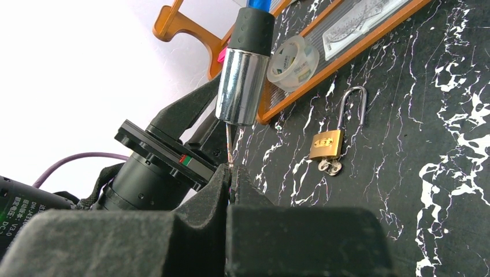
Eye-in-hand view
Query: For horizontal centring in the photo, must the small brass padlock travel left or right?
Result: Left
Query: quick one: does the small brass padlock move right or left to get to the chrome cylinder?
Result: Left
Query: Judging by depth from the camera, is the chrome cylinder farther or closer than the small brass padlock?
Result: Closer
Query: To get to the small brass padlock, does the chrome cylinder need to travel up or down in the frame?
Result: Down
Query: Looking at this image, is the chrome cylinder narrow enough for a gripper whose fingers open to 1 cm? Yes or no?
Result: No
